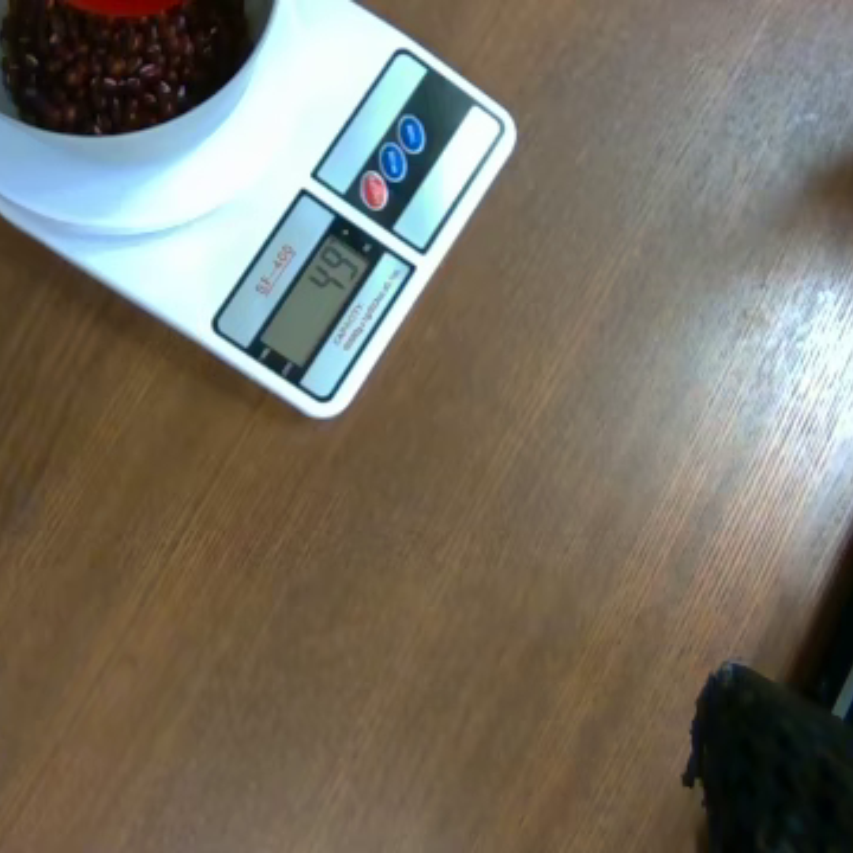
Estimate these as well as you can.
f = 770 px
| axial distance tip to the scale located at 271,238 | 23.6 centimeters. |
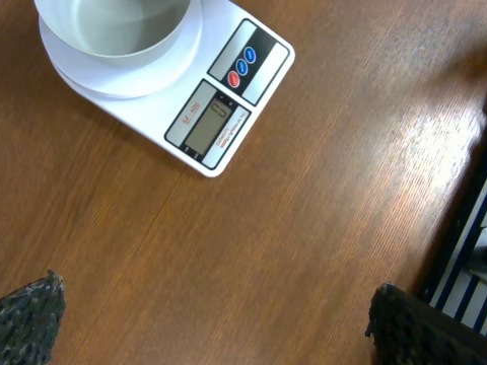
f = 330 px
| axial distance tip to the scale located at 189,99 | 23.5 centimeters. |
